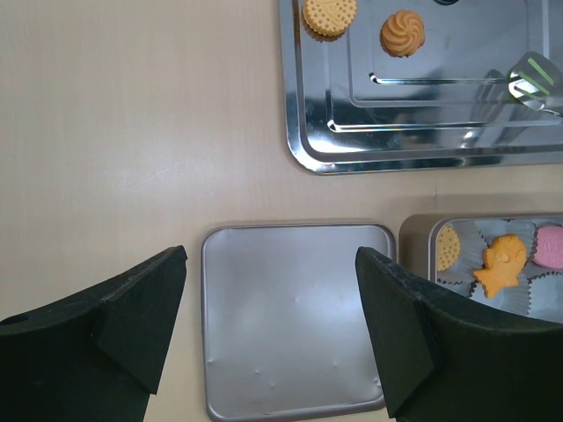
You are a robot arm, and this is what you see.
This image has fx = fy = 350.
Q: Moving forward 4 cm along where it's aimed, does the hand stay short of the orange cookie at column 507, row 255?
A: Yes
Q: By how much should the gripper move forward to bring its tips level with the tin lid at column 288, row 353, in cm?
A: 2.2 cm
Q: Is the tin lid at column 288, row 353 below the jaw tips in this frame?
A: Yes
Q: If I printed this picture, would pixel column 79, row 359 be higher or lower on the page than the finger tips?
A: Lower
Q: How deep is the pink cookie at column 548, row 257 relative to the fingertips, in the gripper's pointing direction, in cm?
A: 9.8 cm
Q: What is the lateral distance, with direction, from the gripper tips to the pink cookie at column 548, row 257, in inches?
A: Right: 10.6 in
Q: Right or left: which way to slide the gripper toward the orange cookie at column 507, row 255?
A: Right
